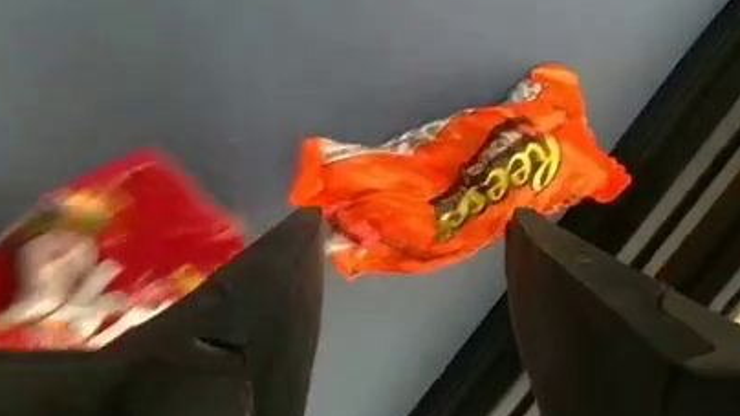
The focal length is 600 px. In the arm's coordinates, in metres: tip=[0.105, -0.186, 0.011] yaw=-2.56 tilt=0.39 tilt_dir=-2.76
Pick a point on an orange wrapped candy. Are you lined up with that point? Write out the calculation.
Orange wrapped candy: pixel (457, 191)
Spot straight below the gripper: (419, 226)
Offset right in the image ≈ 0.009 m
Offset up in the image ≈ 0.004 m
Image right, in the arm's axes = (cos(yaw), sin(yaw)) = (cos(-2.56), sin(-2.56)) = (-0.836, -0.549)
Image up, in the arm's axes = (-sin(yaw), cos(yaw)) = (0.549, -0.836)
Move = offset right · image right + offset up · image up = 0.009 · (-0.836, -0.549) + 0.004 · (0.549, -0.836) = (-0.005, -0.008) m
New position = tip + move = (0.105, -0.186) + (-0.005, -0.008) = (0.100, -0.194) m
Length of the move = √((-0.005)² + (-0.008)²) = 0.009 m
Lined up (within 0.02 m)? 0.009 < 0.02, so yes
